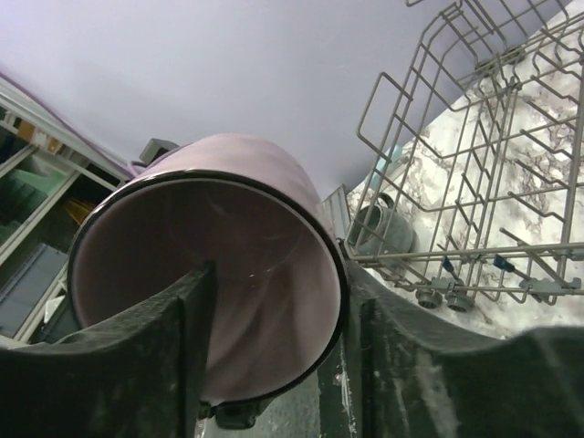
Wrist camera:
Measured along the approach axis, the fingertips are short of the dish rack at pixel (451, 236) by 230 millimeters.
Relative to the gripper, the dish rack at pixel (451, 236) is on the right.
